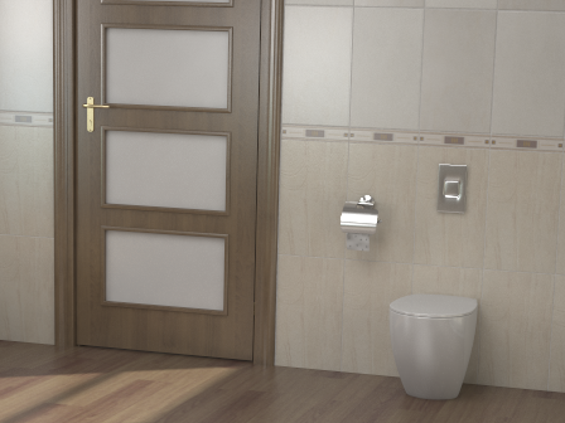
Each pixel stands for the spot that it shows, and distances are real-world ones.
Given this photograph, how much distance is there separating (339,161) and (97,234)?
3.93ft

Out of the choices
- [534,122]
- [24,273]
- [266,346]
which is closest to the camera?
[534,122]

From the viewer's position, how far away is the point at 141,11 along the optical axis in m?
5.06

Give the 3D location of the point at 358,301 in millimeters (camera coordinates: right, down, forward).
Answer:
(331, 391, 4840)

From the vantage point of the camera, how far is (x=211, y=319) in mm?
5080

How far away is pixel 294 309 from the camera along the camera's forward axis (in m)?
4.93

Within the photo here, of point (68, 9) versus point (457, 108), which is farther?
point (68, 9)

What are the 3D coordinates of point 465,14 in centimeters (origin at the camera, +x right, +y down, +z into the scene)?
(75, -81, 460)

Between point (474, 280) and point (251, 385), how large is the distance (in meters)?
1.03

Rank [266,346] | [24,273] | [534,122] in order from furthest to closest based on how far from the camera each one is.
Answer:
[24,273]
[266,346]
[534,122]

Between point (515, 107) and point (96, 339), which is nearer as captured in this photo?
point (515, 107)

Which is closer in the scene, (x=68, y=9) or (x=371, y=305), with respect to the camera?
(x=371, y=305)

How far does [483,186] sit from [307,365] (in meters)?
1.12

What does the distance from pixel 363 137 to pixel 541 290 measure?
3.25 ft

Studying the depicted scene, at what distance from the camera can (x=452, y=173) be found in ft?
15.3

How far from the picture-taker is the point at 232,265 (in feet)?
16.5

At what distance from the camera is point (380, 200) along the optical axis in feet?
15.7

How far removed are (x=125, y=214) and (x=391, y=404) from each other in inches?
62.2

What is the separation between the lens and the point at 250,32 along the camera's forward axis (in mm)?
4912

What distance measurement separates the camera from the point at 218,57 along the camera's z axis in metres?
4.98

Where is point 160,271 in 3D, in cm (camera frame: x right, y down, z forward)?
(-55, 27, 515)

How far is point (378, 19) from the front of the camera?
4.71 m

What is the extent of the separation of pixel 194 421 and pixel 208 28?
178cm
